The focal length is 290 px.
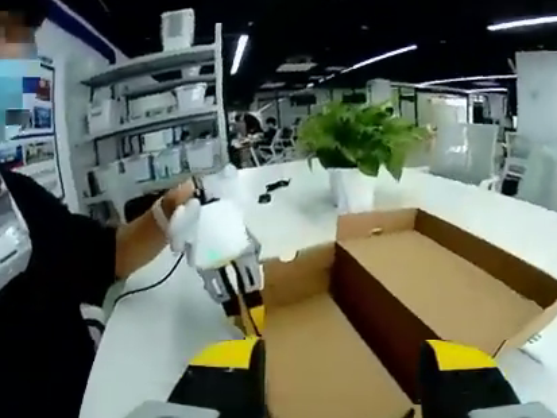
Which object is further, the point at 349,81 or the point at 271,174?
the point at 349,81

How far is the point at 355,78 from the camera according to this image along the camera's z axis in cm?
520.1

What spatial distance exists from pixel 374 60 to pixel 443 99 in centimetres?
157.1

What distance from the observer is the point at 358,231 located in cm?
42.9

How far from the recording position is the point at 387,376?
26.5cm

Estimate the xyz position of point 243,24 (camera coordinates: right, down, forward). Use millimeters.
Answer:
(-609, -2553, 3367)

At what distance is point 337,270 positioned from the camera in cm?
42.1

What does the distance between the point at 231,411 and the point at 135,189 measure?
2.57 metres

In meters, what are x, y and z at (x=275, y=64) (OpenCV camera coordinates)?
(-0.149, -2.740, 4.913)

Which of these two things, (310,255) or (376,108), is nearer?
(310,255)

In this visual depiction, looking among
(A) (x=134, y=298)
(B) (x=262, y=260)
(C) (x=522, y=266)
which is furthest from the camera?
(A) (x=134, y=298)

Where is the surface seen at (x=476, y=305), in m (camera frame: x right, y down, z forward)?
(0.206, 0.104, 0.235)

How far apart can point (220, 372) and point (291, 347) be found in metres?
0.29

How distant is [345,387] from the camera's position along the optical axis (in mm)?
265

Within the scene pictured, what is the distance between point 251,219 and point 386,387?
0.69m

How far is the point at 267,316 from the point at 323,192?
72.7 centimetres

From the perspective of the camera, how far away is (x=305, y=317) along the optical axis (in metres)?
0.40

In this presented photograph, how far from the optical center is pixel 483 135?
1.41m

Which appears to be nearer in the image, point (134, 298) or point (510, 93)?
point (134, 298)

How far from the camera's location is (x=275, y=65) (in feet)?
16.18

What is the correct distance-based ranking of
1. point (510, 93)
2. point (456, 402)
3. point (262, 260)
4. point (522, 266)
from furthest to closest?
1. point (510, 93)
2. point (262, 260)
3. point (522, 266)
4. point (456, 402)

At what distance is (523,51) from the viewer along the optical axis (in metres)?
2.91

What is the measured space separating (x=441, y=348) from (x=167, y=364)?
1.224 ft
